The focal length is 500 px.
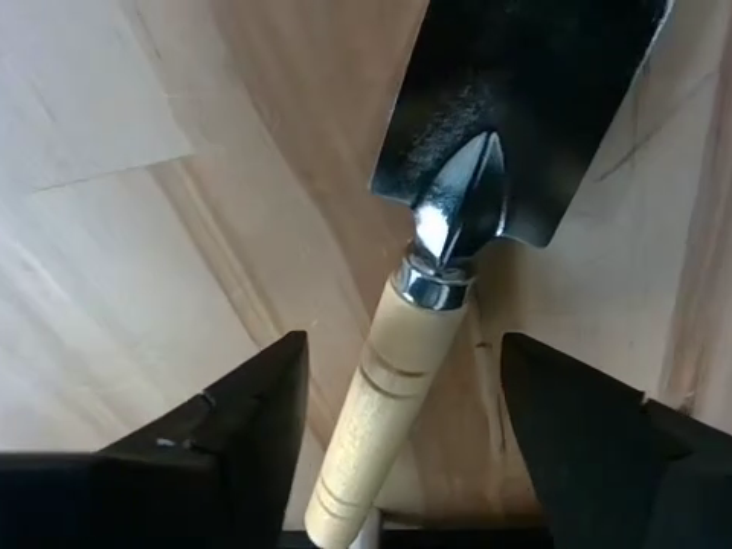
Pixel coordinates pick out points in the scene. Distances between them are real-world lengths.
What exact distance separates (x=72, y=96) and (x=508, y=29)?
0.07 metres

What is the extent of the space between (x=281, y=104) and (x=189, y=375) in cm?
8.8

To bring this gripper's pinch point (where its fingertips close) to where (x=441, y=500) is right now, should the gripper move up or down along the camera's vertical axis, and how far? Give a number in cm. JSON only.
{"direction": "down", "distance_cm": 6.1}

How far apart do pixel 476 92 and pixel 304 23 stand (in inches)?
1.15

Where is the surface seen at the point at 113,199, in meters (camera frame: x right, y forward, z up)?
(-0.053, 0.102, 0.016)

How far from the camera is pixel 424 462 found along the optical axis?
0.16 m

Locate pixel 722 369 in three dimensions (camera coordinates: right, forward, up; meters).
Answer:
(0.087, 0.119, -0.023)

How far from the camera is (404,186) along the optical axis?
82 mm

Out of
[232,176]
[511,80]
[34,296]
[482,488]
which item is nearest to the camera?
[511,80]

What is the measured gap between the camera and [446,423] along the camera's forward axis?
0.14 m

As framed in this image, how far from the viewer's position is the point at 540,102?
0.232 ft

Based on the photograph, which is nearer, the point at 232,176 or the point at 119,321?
the point at 232,176

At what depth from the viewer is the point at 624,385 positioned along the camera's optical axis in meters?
0.08

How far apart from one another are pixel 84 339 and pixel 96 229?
0.04m

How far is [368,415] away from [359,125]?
0.06 m

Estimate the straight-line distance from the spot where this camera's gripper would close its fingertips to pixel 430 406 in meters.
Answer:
0.04

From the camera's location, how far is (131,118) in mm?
90

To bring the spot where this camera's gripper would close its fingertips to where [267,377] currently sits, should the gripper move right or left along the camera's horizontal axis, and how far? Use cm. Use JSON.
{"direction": "left", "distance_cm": 2.6}

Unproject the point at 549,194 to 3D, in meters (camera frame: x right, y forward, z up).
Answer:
(0.029, 0.079, 0.013)

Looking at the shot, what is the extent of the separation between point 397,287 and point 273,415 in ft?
0.11

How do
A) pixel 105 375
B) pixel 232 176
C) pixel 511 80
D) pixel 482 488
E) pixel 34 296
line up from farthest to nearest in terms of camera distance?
pixel 482 488 > pixel 105 375 > pixel 34 296 > pixel 232 176 > pixel 511 80

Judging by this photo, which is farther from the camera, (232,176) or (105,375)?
(105,375)

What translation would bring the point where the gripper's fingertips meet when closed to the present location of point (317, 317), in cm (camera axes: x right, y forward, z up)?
(-2.1, 1.1, 1.0)

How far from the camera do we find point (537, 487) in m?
0.09

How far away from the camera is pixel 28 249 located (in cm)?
11.4

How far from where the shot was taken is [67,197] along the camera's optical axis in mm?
103

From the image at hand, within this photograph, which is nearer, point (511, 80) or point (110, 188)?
point (511, 80)
